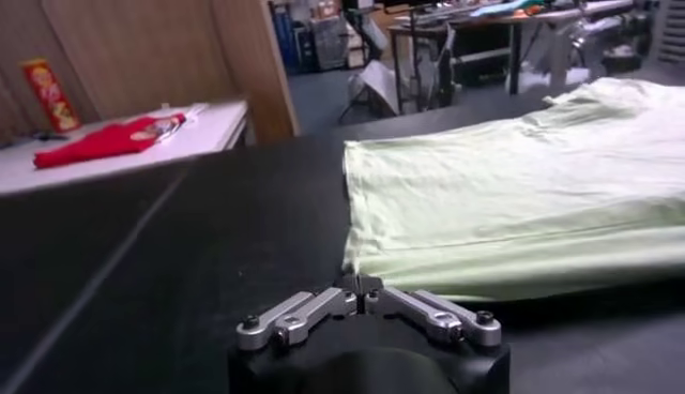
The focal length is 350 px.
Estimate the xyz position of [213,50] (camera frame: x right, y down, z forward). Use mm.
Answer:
(-481, -547, 1299)

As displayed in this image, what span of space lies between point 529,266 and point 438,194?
13.8cm

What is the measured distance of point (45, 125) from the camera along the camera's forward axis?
1.476 m

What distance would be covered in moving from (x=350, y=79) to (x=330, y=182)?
3.809 meters

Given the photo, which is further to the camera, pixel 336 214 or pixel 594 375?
pixel 336 214

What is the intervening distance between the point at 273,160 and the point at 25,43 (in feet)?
4.096

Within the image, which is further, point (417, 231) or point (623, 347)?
point (417, 231)

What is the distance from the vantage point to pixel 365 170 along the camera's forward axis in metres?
0.437

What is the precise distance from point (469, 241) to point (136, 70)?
1.351 metres

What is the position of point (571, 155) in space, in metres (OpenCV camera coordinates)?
(0.252, -0.047, 0.385)

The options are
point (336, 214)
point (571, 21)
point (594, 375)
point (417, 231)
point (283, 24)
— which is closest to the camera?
point (594, 375)

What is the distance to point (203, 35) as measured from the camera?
1267 mm

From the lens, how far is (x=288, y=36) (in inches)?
278.56

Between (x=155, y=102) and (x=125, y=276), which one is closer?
(x=125, y=276)

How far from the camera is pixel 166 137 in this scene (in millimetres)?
790

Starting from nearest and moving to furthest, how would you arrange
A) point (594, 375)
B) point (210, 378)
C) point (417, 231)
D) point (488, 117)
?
point (594, 375) < point (210, 378) < point (417, 231) < point (488, 117)

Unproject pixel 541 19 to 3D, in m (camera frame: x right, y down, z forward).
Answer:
(0.823, -0.741, 1.447)

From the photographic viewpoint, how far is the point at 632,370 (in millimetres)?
185

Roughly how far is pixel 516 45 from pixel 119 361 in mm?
2587

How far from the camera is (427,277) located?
25.4 centimetres

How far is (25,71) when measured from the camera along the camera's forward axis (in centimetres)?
100.2

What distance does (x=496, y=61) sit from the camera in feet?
12.198

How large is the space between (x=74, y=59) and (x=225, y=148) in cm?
84.6
